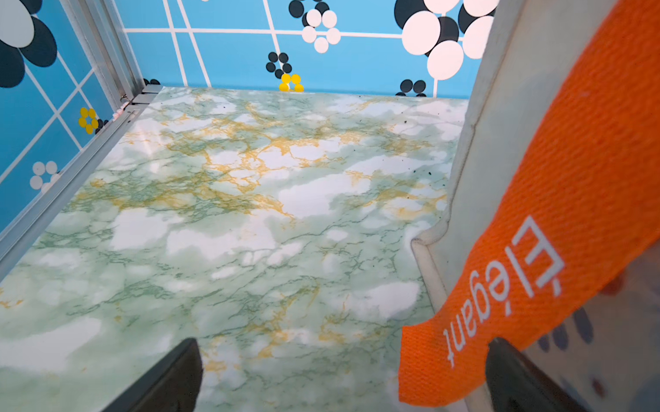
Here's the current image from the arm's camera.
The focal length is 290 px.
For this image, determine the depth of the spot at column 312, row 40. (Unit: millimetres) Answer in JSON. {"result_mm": 404}
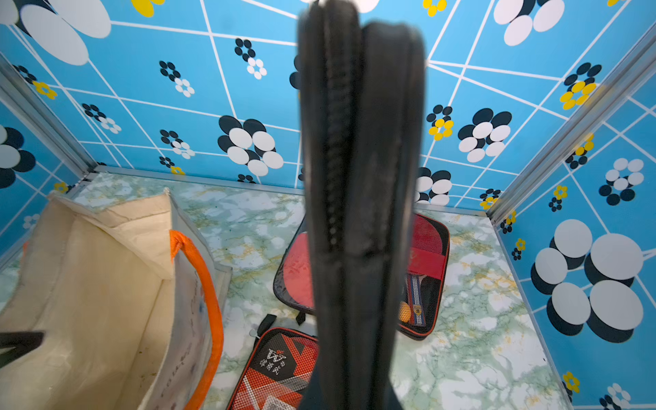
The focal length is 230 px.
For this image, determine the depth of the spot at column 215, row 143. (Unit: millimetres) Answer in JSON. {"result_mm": 574}
